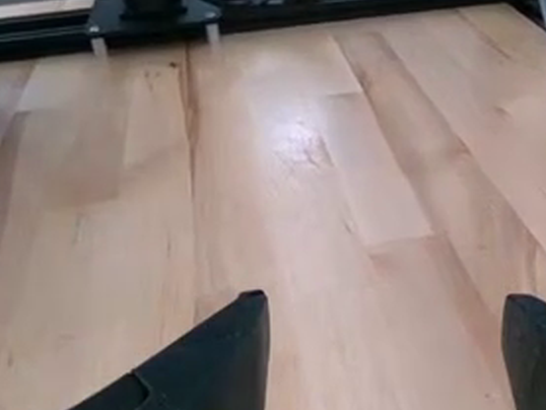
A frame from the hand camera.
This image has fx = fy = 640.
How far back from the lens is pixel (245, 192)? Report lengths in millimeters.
407 millimeters
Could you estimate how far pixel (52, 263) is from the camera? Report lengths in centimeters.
36.9 centimeters
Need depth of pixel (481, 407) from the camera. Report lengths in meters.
0.257 meters
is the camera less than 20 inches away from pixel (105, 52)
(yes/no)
no
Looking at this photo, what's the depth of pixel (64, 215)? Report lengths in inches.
16.0 inches
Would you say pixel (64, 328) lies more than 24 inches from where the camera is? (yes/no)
no
